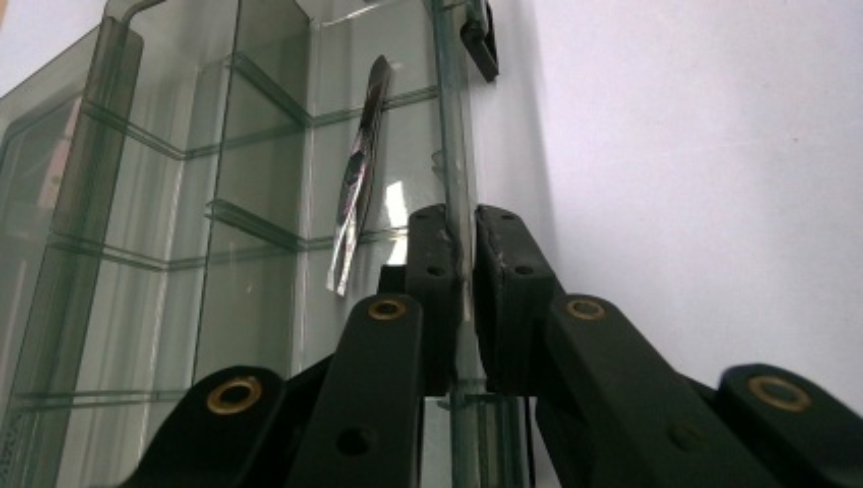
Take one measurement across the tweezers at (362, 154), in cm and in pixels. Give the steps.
Physical size ~ 8.6 cm
Edge pixels: (335, 290), (382, 57)
Size in the image = sqrt((382 - 335)**2 + (290 - 57)**2) = 238 px
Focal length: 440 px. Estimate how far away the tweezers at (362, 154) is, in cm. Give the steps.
Distance = focal length * physical size / size in the image = 440 * 8.6 / 238 = 15.9 cm
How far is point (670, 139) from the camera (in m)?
0.121
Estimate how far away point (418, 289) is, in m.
0.077
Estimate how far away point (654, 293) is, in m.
0.112
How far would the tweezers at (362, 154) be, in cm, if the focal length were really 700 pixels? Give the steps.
Distance = focal length * physical size / size in the image = 700 * 8.6 / 238 = 25.3 cm
